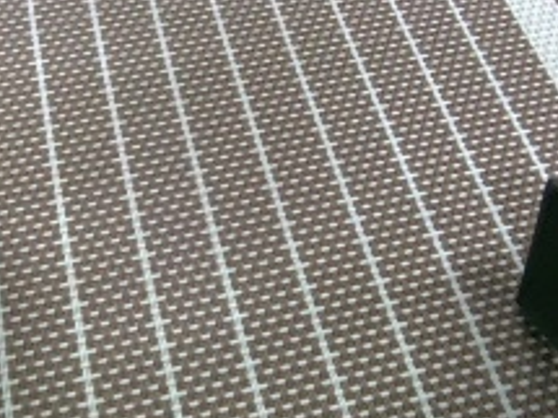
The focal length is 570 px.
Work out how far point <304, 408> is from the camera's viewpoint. Depth: 9.0 cm.
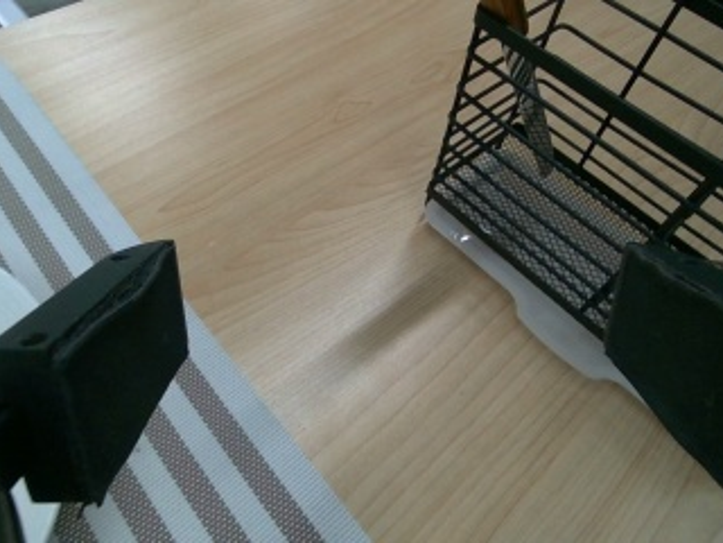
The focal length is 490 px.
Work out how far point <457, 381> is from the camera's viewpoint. Depth: 23.9 cm.
